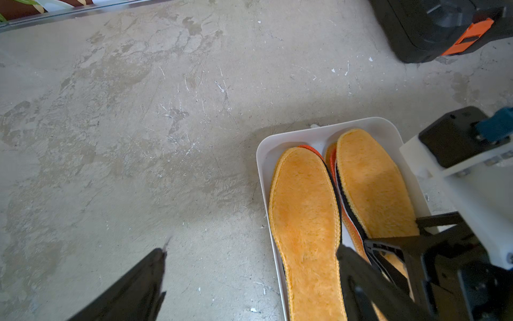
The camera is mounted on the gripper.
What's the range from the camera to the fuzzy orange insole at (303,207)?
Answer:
209 mm
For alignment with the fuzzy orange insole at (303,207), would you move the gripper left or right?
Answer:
right
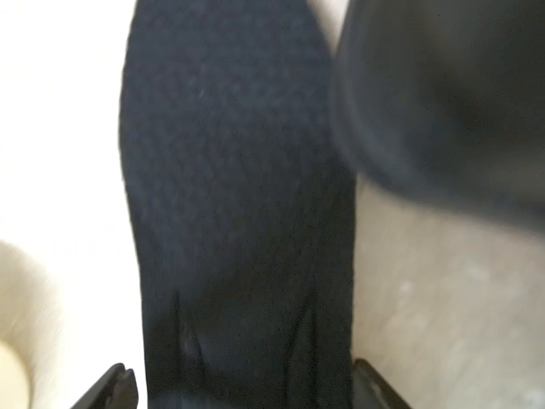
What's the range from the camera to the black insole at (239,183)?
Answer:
96 mm
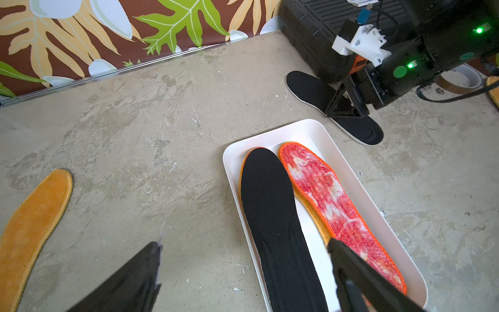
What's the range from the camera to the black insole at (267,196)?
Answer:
263 mm
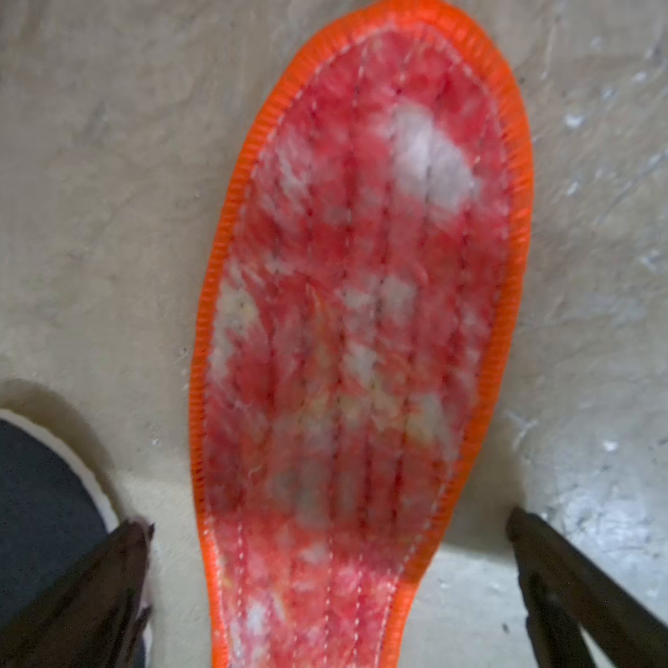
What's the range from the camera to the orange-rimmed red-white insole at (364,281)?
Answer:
85 mm
